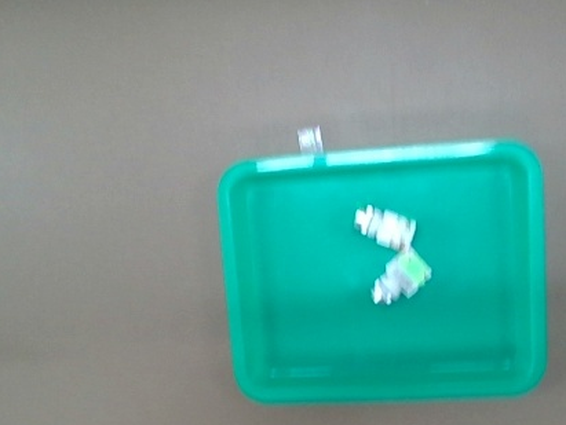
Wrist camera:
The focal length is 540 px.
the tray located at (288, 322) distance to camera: 59.4cm
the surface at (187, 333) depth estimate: 61.8cm
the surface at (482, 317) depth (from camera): 55.4cm
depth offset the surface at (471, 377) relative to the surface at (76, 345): -10.1cm
